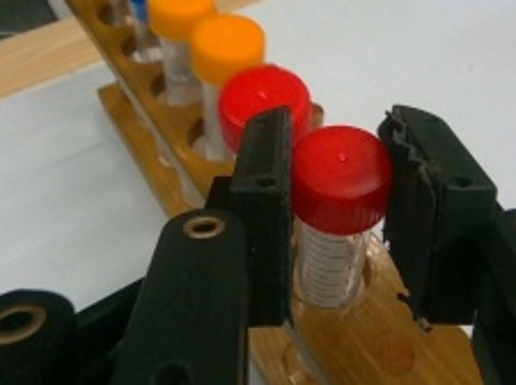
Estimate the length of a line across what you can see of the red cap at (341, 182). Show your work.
Physical size ~ 2.1 cm
Edge pixels: (341, 127), (341, 234)
Apparent size = 234 - 127 = 107 px
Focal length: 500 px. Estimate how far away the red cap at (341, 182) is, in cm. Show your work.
Distance = focal length * physical size / apparent size = 500 * 2.1 / 107 = 9.8 cm
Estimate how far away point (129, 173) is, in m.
0.27
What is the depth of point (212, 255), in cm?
6.4
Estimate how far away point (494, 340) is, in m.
0.07
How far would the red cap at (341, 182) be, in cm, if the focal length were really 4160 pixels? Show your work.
Distance = focal length * physical size / apparent size = 4160 * 2.1 / 107 = 81.6 cm
